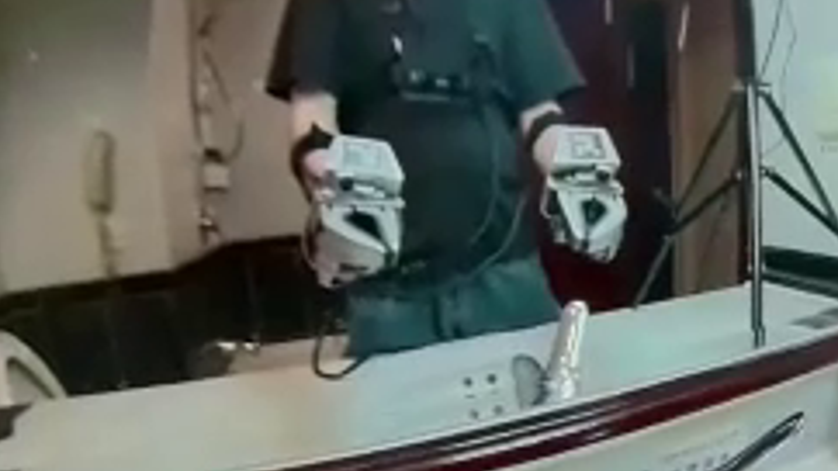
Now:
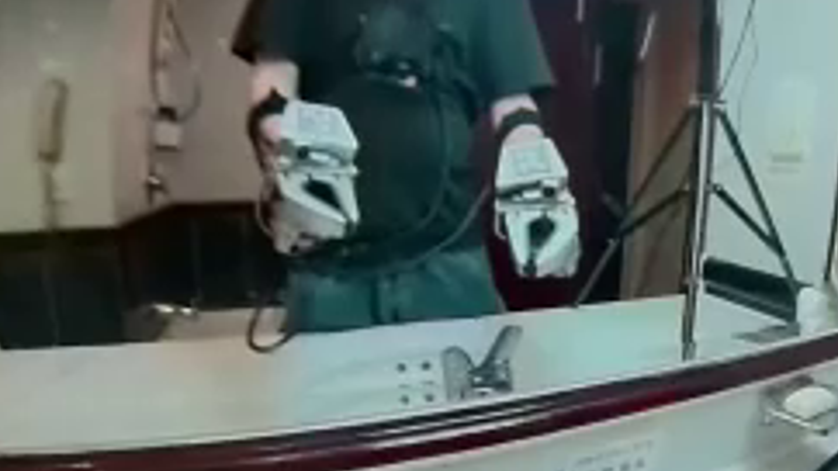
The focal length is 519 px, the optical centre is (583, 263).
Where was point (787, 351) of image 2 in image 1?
out of view
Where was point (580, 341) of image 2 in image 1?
[645, 339]
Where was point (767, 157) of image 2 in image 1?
[815, 137]
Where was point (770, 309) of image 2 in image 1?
[834, 292]
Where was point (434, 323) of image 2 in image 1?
[497, 335]
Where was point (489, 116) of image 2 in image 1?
[522, 124]
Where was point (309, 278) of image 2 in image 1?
[370, 302]
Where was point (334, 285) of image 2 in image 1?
[394, 306]
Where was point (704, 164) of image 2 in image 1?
[754, 149]
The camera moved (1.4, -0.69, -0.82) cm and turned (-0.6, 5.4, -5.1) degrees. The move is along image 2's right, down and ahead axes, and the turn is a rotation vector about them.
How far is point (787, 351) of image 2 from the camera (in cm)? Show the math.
Same point in image 1: out of view, so can't triangulate
Depth ≈ 54.1 cm
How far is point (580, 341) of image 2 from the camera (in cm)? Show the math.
Same point in image 1: (645, 339)
Lens distortion: small
With the camera's turn undone = (645, 339) rotated by (0.6, -5.4, 5.1) degrees = (589, 336)
Shift in x = 589 - 580 = 9 px, too small to triangulate
Depth ≈ 89.9 cm
